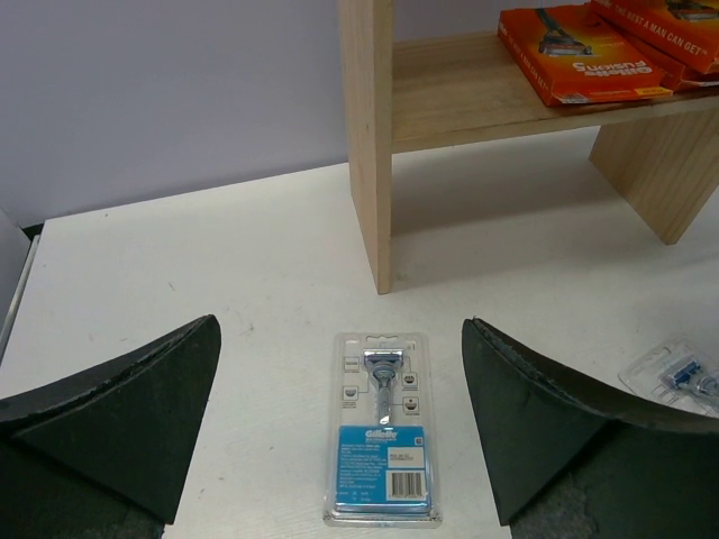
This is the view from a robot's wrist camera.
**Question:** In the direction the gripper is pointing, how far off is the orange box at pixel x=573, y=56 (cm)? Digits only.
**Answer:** 34.8

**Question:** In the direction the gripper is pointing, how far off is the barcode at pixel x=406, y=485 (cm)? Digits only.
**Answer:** 1.8

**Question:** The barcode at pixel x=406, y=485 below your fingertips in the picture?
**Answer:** yes

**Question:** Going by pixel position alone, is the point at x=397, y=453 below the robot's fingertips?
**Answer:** yes

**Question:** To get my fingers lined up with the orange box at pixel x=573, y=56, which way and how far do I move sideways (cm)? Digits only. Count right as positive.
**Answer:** +20.7

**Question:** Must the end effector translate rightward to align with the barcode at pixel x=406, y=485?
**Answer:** yes

